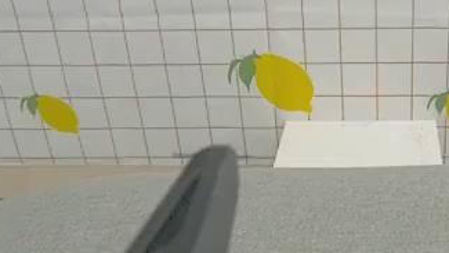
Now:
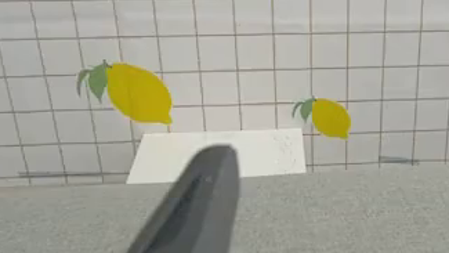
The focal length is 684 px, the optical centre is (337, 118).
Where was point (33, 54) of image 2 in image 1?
[191, 44]
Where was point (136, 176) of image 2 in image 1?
[279, 160]
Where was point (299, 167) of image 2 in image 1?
[434, 159]
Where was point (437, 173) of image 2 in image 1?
out of view
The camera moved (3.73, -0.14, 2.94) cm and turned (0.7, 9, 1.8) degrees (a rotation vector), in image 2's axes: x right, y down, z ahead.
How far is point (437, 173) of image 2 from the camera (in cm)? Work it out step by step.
In image 1: out of view, so can't triangulate
Estimated depth ≈ 43.9 cm
